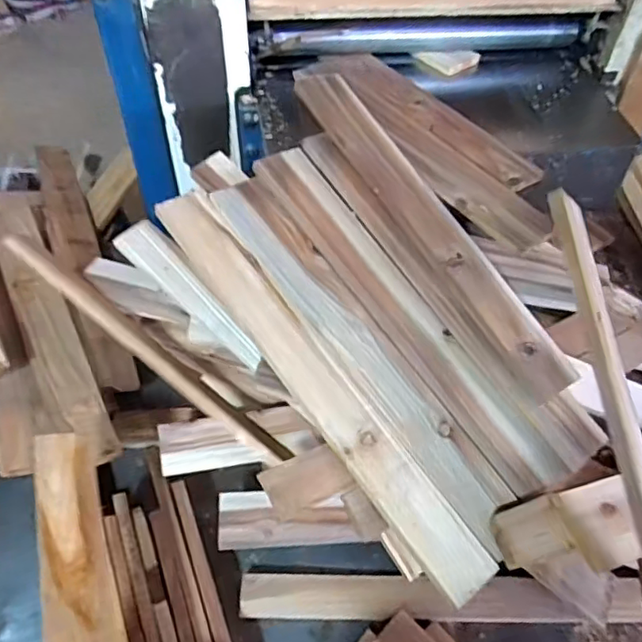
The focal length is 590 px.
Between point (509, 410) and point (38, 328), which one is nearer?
point (509, 410)

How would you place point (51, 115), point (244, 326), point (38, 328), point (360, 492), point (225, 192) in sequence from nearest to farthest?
point (360, 492) → point (244, 326) → point (225, 192) → point (38, 328) → point (51, 115)

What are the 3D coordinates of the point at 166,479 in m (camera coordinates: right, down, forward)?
(-0.179, 0.185, 0.698)

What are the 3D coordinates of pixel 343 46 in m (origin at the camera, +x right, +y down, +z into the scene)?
(0.034, -0.403, 0.865)

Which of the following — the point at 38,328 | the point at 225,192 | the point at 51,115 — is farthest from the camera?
the point at 51,115

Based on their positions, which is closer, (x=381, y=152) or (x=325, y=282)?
(x=325, y=282)

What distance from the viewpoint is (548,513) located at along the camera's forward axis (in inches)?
22.82

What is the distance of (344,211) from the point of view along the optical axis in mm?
722

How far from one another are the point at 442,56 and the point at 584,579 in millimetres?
747

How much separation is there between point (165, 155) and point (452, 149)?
433 millimetres

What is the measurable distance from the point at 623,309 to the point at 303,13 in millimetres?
604

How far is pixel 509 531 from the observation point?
21.79 inches

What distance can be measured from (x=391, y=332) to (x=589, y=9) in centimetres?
58.2

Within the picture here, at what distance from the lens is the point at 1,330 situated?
0.780m

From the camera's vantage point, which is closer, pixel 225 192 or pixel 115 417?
pixel 225 192

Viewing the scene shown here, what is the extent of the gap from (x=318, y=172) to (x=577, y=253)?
335 millimetres

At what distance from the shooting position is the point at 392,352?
0.652m

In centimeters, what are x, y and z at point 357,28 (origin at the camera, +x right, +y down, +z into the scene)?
(5.2, -41.3, 83.4)

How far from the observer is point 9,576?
0.692 meters

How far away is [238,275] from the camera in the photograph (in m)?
0.655

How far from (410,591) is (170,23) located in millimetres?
752

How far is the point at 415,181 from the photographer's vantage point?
73.1 centimetres

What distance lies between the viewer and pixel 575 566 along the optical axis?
0.649 m
